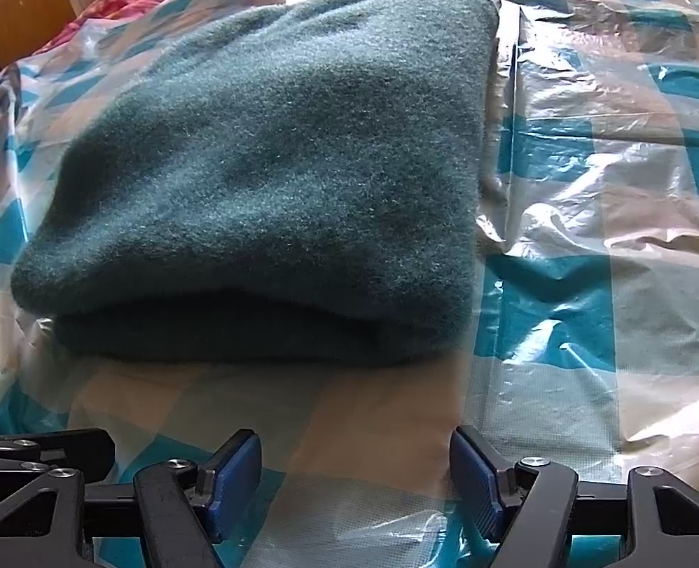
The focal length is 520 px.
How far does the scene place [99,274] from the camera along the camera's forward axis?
0.20 m

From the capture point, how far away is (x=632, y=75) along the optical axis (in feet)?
0.99

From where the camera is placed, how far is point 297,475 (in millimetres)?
165

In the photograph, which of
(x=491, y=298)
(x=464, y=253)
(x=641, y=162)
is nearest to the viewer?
(x=464, y=253)

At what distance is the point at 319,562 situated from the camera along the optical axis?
0.465 ft

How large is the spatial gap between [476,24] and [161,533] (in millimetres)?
298

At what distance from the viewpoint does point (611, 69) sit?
0.31m

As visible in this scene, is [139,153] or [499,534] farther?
[139,153]

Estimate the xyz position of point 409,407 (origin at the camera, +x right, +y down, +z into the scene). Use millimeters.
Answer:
(20, 42, 174)

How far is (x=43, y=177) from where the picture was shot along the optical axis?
0.35 m

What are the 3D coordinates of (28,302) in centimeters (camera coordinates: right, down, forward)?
(-15.4, 0.7, 21.7)

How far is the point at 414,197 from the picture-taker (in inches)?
7.05

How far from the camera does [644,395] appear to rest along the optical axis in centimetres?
15.7

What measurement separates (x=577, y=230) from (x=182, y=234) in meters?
0.17

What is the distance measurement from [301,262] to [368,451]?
0.216 feet

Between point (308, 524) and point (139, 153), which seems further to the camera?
point (139, 153)

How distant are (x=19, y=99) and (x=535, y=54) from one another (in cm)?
53.5

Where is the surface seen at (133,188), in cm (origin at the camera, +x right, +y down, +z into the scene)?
(-10.2, -4.6, 22.9)

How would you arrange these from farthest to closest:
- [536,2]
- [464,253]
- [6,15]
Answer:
[6,15], [536,2], [464,253]

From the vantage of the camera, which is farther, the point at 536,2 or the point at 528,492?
the point at 536,2

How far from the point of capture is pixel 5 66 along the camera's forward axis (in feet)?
3.69

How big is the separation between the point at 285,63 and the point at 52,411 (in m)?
0.20
